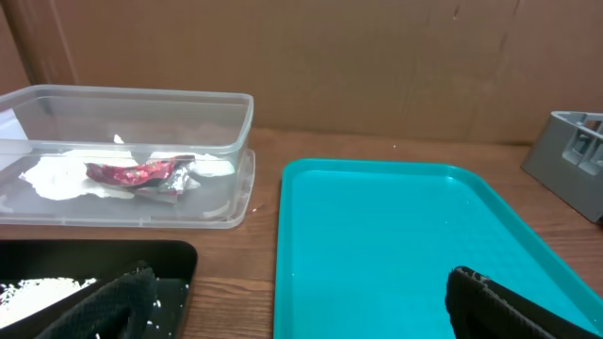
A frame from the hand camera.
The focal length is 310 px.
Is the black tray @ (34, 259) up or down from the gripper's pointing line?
down
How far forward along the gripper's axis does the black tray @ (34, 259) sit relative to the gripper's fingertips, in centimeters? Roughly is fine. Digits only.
14
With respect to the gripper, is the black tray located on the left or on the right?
left
